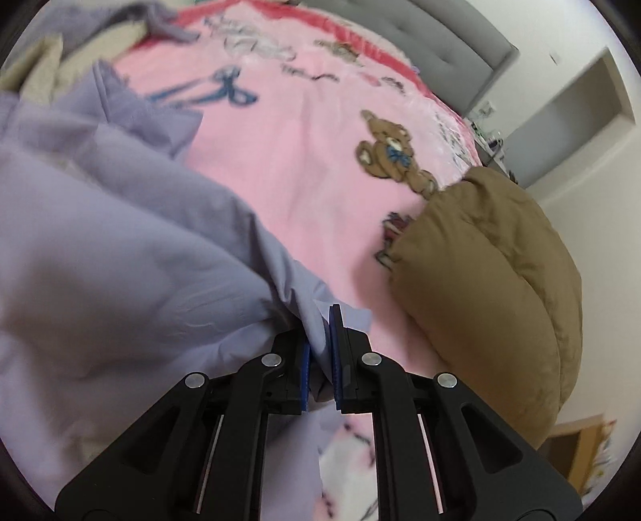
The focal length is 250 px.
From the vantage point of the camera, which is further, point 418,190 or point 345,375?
point 418,190

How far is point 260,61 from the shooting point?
386mm

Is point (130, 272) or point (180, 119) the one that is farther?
point (180, 119)

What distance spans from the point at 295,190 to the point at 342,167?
93mm

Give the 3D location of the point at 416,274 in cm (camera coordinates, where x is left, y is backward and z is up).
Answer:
(-9.0, -22.0, -1.6)

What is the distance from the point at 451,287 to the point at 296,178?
0.212 meters

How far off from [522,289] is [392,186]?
0.245 meters

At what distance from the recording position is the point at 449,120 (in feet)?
2.466

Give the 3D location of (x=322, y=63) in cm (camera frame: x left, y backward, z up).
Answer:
(-0.7, -49.0, 48.8)

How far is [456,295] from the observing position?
20.3cm

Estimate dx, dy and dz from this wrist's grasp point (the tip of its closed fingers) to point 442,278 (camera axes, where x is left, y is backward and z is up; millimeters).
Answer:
(-111, -80, 18)

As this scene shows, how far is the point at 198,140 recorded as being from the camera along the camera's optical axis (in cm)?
24.9

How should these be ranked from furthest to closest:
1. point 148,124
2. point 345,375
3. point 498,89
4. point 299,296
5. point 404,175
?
1. point 498,89
2. point 404,175
3. point 148,124
4. point 299,296
5. point 345,375

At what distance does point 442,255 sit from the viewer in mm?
214

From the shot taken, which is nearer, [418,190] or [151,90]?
[151,90]

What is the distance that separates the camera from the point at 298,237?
26.0cm

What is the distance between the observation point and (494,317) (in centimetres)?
19.1

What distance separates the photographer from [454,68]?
884mm

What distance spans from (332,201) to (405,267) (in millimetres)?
125

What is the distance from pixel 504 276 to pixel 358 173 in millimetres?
240

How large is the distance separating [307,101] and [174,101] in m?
0.228

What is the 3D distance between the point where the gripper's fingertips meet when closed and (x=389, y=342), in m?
0.159

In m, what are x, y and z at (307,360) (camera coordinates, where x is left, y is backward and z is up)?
(0.004, -0.076, -0.033)

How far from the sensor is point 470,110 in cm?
105.1

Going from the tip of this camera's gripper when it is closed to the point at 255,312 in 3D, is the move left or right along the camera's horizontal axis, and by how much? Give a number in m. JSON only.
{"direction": "left", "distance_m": 0.028}

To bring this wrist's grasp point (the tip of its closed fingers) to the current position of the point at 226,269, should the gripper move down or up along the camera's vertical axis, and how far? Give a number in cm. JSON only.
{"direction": "up", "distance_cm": 3.2}

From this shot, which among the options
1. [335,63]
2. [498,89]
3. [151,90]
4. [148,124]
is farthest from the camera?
[498,89]
